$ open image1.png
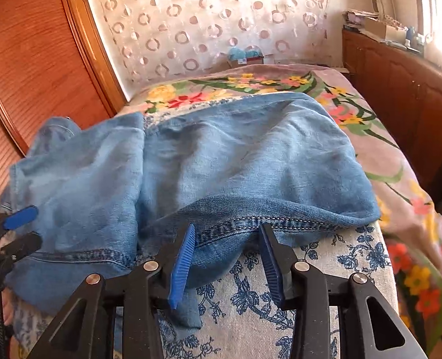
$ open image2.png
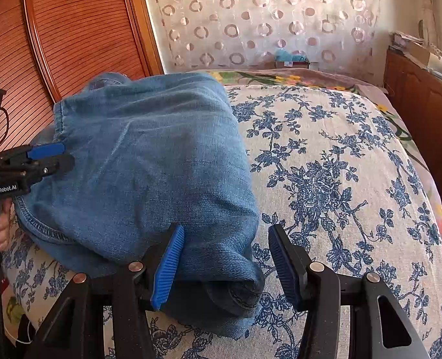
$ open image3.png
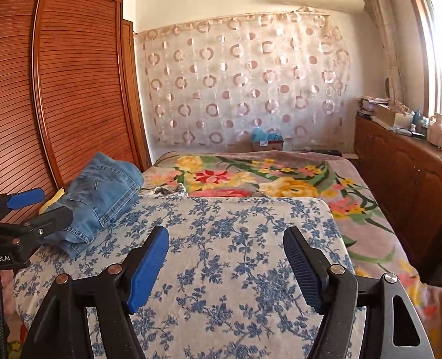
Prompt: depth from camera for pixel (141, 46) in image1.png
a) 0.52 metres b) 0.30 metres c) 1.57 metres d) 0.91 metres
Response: c) 1.57 metres

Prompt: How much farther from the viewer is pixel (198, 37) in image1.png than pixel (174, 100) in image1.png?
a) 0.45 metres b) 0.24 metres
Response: a) 0.45 metres

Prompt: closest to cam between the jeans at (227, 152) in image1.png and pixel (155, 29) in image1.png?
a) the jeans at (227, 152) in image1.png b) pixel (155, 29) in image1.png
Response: a) the jeans at (227, 152) in image1.png

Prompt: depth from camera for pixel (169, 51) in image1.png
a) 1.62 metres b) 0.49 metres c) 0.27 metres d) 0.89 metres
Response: a) 1.62 metres

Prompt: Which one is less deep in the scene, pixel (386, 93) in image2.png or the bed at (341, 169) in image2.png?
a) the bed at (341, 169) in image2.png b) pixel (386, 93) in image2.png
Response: a) the bed at (341, 169) in image2.png

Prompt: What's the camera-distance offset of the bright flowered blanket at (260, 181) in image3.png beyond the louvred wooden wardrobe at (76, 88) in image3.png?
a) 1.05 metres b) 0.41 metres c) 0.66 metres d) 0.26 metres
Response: b) 0.41 metres

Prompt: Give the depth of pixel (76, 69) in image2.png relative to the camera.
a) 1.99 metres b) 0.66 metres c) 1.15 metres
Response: b) 0.66 metres

